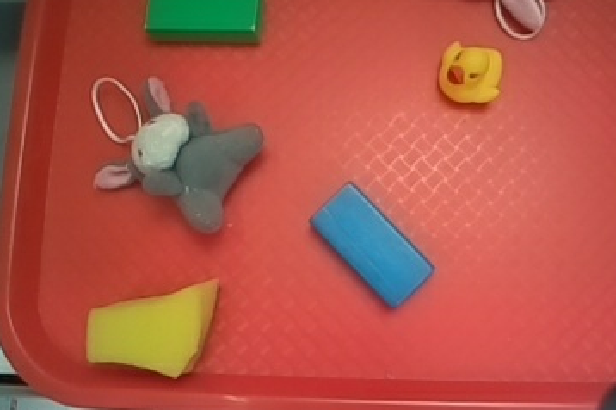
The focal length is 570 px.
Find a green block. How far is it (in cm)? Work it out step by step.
Pixel: (188, 11)
Endpoints: (147, 12), (260, 12)
Size in pixels = 260 − 147 = 113 px
True size ≈ 6.1 cm
Distance = focal length × true size ÷ size in pixels = 570 × 6.1 ÷ 113 = 30.8 cm
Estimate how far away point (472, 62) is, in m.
0.289
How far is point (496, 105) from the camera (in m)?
0.299
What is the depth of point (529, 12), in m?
0.297
